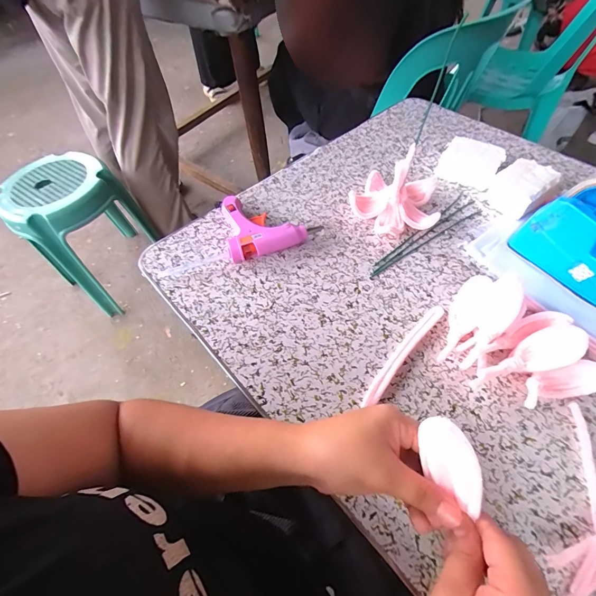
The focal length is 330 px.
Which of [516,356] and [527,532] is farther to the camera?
[516,356]

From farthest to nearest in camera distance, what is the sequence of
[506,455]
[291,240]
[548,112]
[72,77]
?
1. [548,112]
2. [72,77]
3. [291,240]
4. [506,455]

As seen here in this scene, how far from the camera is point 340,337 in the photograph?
0.36 meters

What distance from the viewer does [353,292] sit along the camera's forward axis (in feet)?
1.28

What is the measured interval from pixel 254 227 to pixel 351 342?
0.19 m

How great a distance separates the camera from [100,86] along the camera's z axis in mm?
821

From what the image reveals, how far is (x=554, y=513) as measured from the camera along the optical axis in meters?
0.27

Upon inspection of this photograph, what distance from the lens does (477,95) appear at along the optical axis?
1.08m

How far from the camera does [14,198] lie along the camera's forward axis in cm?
93.9

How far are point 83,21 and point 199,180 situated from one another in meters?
0.87

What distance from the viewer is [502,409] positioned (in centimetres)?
31.3

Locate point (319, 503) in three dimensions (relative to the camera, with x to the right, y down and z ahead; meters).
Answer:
(0.026, 0.248, 0.400)

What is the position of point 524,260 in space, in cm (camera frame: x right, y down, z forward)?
(27.5, -4.5, 40.4)

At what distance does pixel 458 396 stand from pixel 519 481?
79 millimetres

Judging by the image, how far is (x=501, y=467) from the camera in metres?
0.28

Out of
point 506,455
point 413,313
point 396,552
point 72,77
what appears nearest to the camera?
point 396,552

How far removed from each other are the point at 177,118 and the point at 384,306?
78.04 inches

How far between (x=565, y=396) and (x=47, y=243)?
3.841ft

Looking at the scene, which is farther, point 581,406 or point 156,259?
point 156,259

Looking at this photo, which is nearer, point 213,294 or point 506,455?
point 506,455

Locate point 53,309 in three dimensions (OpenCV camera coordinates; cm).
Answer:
(-91.2, 4.4, 123.6)

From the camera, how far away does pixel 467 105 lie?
1.75 m

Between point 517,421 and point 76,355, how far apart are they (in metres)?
1.23
